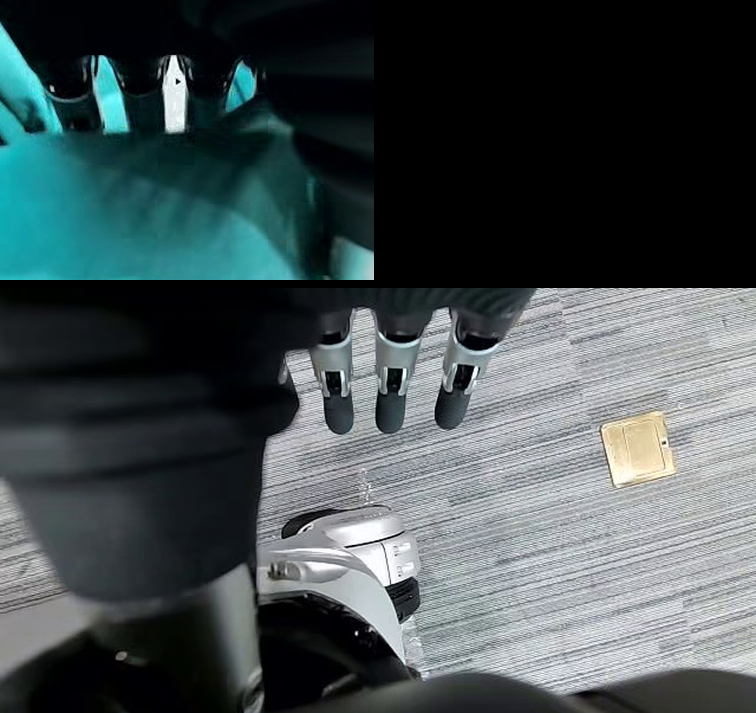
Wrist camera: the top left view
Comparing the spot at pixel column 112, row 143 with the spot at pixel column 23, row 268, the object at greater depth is the spot at pixel column 112, row 143.
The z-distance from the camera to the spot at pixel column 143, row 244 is 3.3 inches.
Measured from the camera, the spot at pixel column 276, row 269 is 3.3 inches away.
